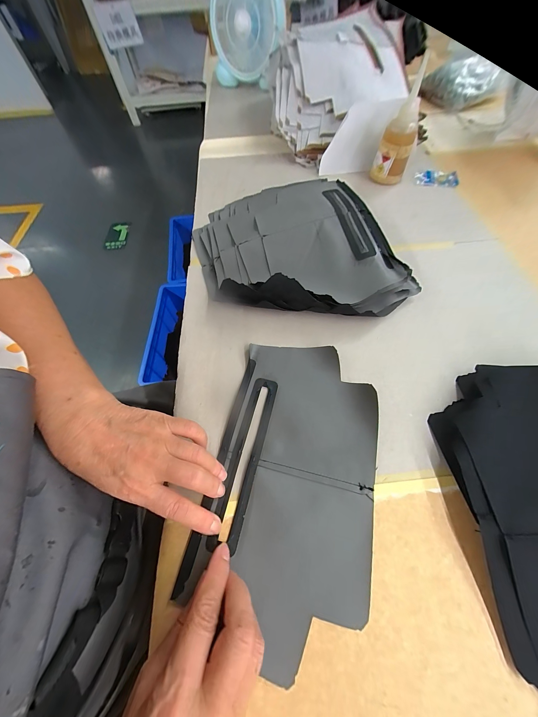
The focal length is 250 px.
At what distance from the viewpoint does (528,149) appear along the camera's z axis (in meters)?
0.546

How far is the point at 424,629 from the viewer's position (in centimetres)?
20.2

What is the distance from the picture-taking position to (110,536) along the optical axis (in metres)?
0.235

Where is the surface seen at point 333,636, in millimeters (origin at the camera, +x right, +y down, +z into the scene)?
(52, 225, 200)

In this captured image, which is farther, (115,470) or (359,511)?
(359,511)

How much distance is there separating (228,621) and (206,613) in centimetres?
1.7

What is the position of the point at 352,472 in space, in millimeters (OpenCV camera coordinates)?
(87, 118, 256)

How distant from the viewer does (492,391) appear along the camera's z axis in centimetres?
26.8

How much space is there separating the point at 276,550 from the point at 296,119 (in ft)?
2.520

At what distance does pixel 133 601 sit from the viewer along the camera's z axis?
0.813 ft

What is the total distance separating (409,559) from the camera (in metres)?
0.224

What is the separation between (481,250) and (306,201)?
0.987ft

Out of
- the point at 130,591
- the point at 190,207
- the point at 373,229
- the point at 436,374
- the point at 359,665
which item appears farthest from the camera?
the point at 190,207

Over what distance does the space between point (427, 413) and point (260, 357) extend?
210 mm

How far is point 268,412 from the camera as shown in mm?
290

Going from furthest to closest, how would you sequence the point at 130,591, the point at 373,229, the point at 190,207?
the point at 190,207, the point at 373,229, the point at 130,591

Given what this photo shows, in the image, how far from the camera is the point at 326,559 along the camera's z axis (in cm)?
22.6

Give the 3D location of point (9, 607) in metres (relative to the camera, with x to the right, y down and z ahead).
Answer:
(-0.159, 0.152, 0.152)

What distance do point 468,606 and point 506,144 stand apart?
34.29 inches

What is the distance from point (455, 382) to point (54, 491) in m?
0.422

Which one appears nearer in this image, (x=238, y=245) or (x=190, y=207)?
(x=238, y=245)

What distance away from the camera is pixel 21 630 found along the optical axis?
0.486 feet

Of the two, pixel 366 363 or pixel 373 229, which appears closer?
pixel 366 363
